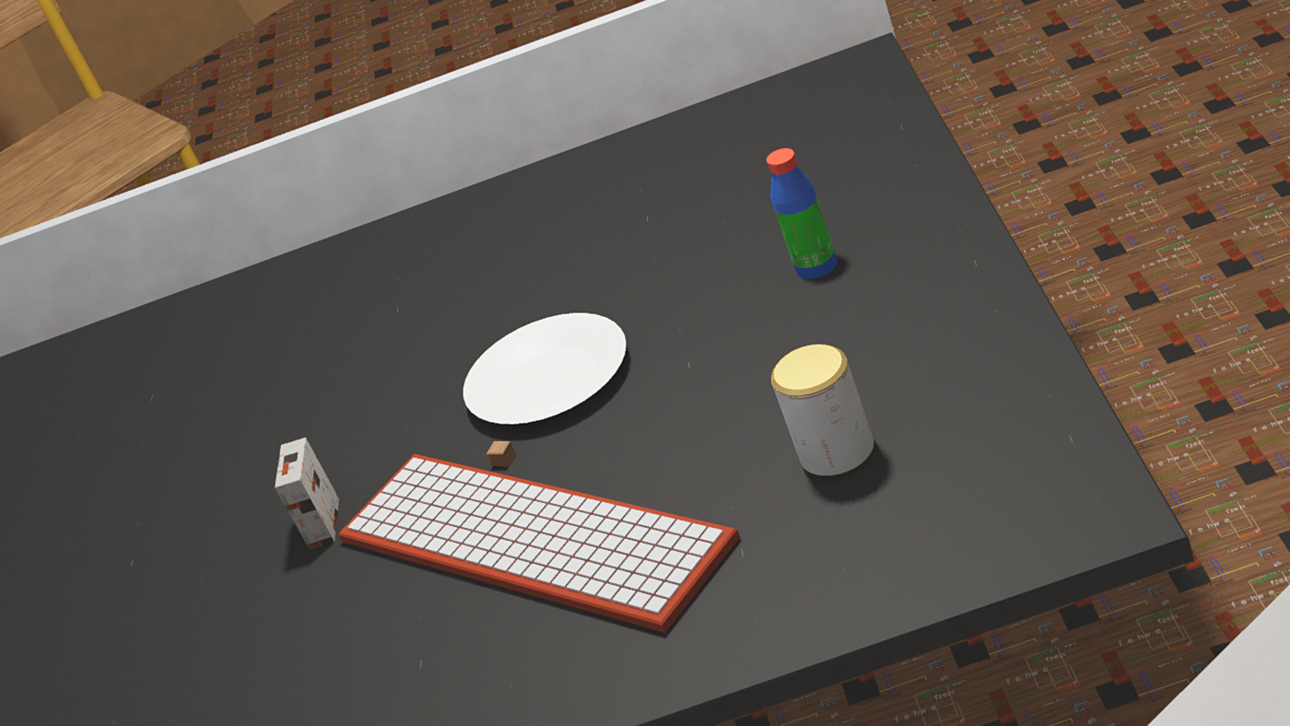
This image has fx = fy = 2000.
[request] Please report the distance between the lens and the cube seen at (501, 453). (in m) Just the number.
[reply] 2.09
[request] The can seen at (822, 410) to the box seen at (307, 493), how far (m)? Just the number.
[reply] 0.55
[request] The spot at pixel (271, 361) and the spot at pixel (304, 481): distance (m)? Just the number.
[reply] 0.41
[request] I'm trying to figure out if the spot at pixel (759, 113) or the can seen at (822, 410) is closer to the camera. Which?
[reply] can seen at (822, 410)
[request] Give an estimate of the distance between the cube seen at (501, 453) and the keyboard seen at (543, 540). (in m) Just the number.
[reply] 0.16
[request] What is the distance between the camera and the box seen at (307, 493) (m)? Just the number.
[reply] 2.06
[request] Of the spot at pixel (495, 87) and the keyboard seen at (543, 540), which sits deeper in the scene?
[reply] spot at pixel (495, 87)
